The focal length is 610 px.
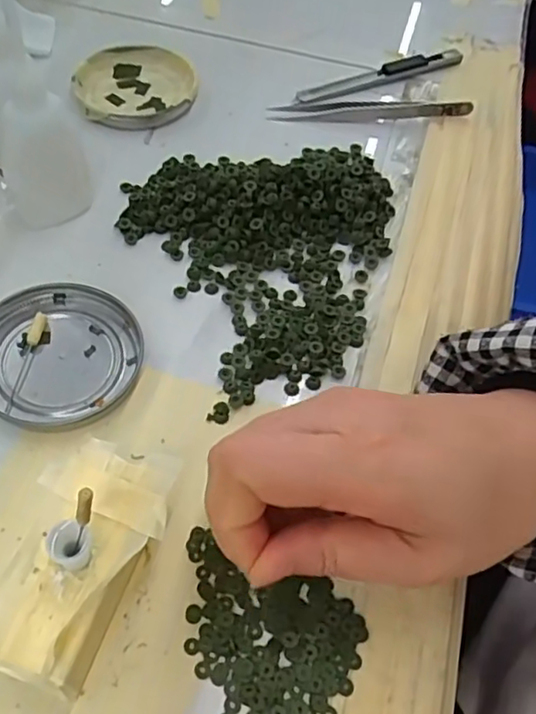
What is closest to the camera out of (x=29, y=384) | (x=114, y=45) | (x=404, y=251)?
(x=29, y=384)

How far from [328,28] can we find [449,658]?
2.012ft

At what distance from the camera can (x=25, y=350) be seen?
28.3 cm

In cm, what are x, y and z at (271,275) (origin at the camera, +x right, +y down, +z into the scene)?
(0.1, -4.3, 32.9)

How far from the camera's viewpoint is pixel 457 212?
36.3cm

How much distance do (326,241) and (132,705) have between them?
24.5cm

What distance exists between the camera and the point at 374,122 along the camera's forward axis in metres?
0.416

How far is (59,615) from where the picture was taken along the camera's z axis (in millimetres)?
191

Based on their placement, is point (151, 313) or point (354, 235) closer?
point (151, 313)

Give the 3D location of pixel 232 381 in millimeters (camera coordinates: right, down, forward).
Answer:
(-18, 12, 287)

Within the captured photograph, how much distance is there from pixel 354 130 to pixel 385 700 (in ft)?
1.110

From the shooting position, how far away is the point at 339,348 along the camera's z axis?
12.01 inches

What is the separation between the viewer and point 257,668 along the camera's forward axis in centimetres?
21.8

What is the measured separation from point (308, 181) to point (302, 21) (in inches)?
14.94

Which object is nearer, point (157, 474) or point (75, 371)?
point (157, 474)

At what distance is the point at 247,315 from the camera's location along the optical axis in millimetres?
311

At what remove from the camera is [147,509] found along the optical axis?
214 mm

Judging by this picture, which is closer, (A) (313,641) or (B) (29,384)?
(A) (313,641)

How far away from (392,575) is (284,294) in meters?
0.163

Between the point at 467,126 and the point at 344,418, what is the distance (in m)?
0.292

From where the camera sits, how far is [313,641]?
22.6 centimetres

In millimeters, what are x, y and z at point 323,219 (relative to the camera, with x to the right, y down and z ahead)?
(30, -75, 348)

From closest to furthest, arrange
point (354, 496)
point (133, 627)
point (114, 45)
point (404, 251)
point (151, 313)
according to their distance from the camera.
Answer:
1. point (354, 496)
2. point (133, 627)
3. point (151, 313)
4. point (404, 251)
5. point (114, 45)
